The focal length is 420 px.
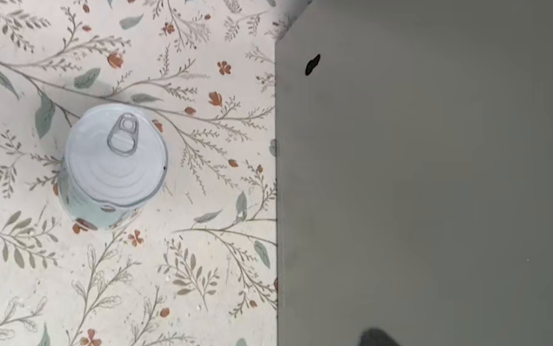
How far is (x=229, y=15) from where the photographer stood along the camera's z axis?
46.4cm

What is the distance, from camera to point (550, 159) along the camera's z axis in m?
0.215

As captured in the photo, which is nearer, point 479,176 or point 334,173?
point 479,176

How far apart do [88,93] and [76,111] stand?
2.2 centimetres

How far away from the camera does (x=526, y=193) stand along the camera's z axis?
221 millimetres

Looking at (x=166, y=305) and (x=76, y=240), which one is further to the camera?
(x=166, y=305)

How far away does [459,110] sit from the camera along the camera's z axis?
0.845ft

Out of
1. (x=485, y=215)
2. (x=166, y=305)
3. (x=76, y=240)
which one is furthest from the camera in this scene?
(x=166, y=305)

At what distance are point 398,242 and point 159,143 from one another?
0.161m

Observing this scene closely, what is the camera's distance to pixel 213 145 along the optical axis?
1.289ft

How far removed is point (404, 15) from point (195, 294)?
0.243m

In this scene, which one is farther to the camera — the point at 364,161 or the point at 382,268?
the point at 364,161

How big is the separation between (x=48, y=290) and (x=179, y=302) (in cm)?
10.0

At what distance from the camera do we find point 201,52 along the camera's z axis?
425 mm

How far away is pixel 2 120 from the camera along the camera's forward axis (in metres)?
0.293

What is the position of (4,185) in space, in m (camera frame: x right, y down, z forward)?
(-0.205, 0.012, 0.280)

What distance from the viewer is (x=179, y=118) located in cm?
38.3

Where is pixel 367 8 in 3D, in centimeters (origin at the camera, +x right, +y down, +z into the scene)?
(6.7, -12.1, 34.6)

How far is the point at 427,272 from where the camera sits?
10.18 inches

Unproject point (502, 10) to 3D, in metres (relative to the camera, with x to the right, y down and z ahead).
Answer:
(0.110, -0.079, 0.246)

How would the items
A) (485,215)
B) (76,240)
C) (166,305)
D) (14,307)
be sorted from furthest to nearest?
(166,305) → (76,240) → (14,307) → (485,215)

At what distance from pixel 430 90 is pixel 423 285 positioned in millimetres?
103

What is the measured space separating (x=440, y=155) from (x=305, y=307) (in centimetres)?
14.4
